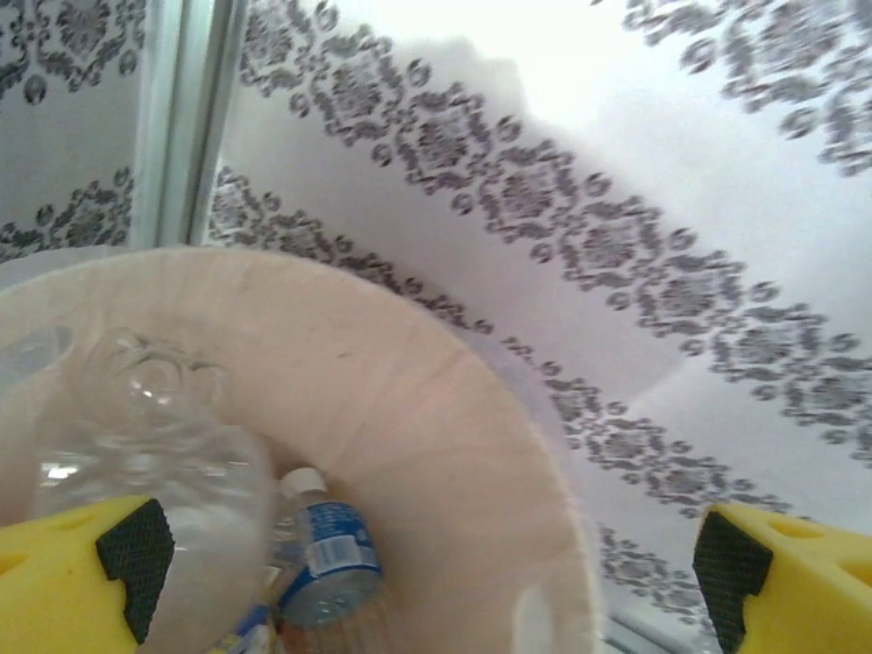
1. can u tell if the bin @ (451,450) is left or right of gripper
Right
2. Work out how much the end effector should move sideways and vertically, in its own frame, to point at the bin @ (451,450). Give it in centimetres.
Right 1.2 cm; down 11.7 cm
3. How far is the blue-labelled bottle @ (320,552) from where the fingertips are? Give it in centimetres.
Approximately 23.9 cm
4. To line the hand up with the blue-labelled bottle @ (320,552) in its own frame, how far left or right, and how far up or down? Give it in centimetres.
Left 6.3 cm; down 17.6 cm
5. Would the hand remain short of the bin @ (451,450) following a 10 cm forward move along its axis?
Yes
